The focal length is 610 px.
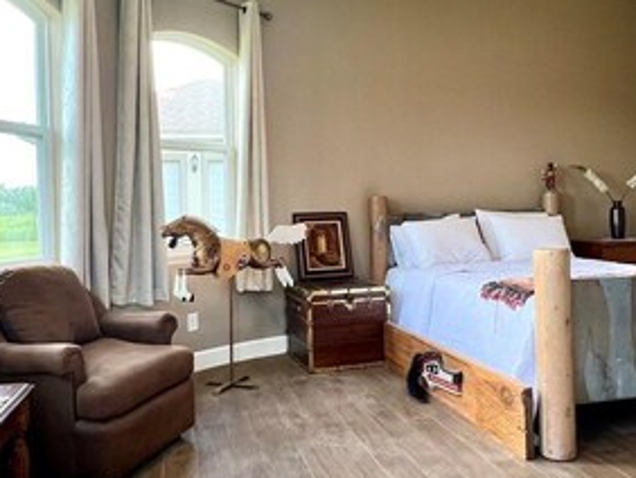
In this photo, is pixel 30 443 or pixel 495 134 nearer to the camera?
pixel 30 443

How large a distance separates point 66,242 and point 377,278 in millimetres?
2417

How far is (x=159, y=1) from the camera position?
394cm

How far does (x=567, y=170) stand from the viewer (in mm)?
5491

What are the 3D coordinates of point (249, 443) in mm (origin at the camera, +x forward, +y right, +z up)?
(3016, -338, -994)

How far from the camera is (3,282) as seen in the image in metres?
2.69

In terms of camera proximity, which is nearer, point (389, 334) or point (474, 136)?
point (389, 334)

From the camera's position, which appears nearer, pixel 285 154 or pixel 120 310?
pixel 120 310

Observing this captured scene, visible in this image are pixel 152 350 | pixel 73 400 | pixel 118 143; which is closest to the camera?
pixel 73 400

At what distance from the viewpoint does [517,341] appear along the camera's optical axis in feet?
9.66

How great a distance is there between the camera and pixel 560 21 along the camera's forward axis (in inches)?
213

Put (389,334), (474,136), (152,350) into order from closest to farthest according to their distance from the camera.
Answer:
(152,350) < (389,334) < (474,136)

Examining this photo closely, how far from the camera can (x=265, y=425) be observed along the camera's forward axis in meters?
3.25

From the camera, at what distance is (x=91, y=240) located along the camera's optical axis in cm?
332

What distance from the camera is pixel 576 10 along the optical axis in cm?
544

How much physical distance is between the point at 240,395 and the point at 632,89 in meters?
4.56

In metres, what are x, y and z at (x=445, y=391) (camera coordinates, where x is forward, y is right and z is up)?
(3.41, 0.71, -0.84)

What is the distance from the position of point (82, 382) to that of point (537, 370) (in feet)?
6.52

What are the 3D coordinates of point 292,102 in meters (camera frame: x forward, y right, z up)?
(4.65, -0.20, 1.07)

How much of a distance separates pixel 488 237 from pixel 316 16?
87.2 inches

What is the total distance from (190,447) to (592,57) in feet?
15.9

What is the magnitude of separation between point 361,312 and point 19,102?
2.55 meters

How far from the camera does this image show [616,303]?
2.85 m
